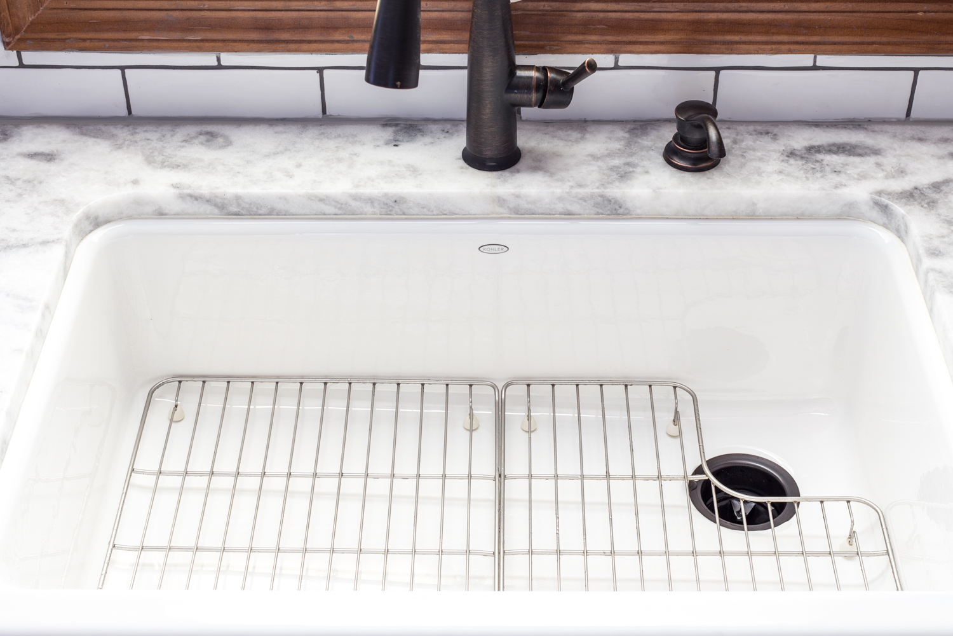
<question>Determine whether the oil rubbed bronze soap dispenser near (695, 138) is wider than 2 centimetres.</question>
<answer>Yes.</answer>
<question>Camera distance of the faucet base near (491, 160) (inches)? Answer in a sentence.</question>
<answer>The camera sees the faucet base near (491, 160) at a depth of 49.1 inches.</answer>
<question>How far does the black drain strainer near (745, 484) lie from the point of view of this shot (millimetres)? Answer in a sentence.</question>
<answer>The distance between the lens and the black drain strainer near (745, 484) is 1275 millimetres.</answer>
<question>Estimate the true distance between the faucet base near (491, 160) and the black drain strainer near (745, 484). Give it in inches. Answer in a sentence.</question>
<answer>The faucet base near (491, 160) and the black drain strainer near (745, 484) sit about 16.4 inches from each other.</answer>
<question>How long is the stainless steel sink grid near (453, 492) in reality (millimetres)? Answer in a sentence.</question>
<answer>From one end to the other, the stainless steel sink grid near (453, 492) is roughly 747 millimetres.</answer>
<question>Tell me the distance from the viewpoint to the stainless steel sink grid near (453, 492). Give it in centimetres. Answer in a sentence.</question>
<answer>Looking through the camera, the stainless steel sink grid near (453, 492) is about 125.2 centimetres away.</answer>
